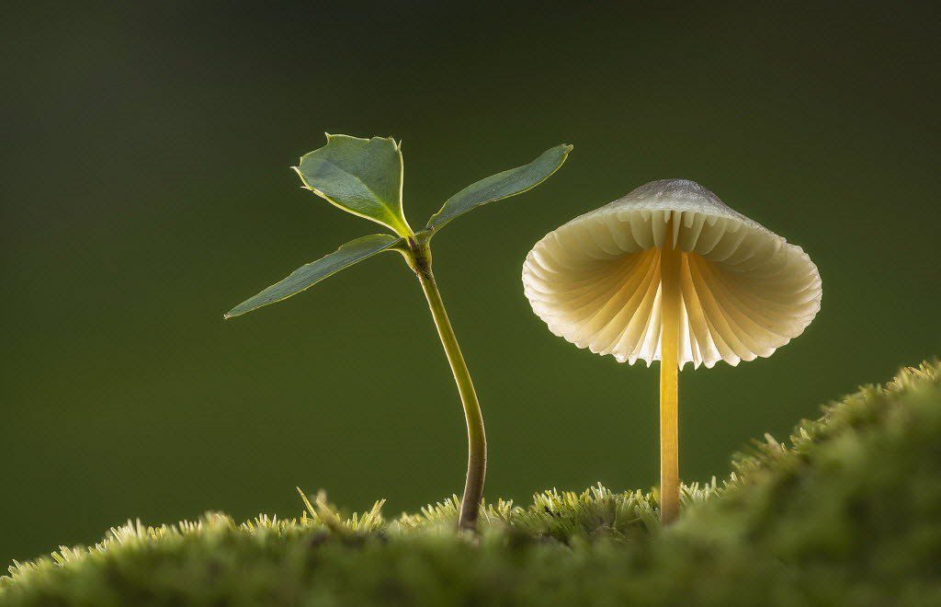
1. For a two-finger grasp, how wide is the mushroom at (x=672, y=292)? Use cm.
Approx. 2.0cm.
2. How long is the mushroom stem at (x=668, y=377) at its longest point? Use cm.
Approx. 1.8cm.
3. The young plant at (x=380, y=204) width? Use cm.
Approx. 2.1cm.
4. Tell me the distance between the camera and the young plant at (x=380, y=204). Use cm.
Approx. 7.2cm.
